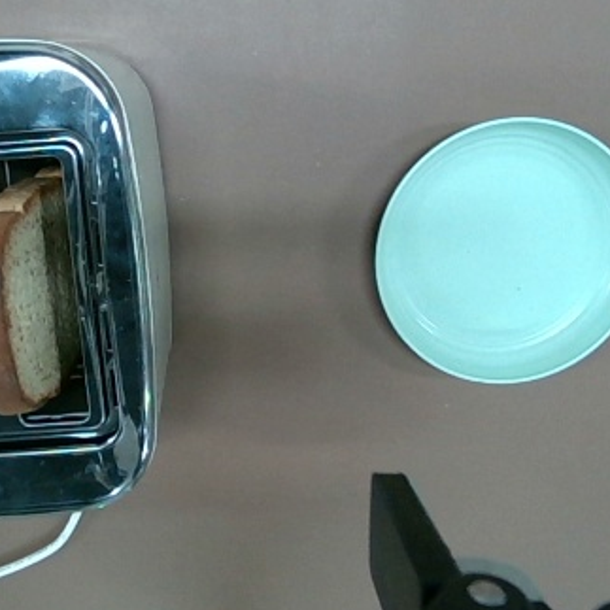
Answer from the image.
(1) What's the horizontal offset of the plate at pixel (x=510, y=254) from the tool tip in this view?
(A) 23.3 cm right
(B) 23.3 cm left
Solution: A
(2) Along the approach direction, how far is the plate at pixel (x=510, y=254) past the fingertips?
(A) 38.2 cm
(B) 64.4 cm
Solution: A
